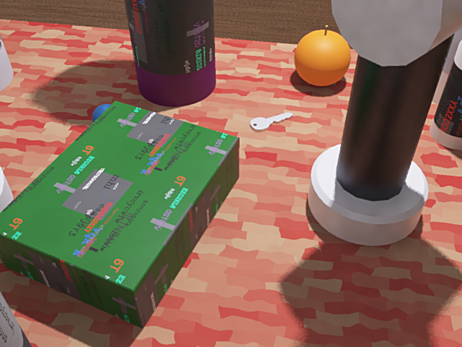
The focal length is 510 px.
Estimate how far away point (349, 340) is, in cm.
35.8
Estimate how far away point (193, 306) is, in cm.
37.8
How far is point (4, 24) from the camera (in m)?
0.678
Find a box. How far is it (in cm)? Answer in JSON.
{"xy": [120, 210], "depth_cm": 37.9}
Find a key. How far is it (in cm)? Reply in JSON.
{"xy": [266, 123], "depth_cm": 52.3}
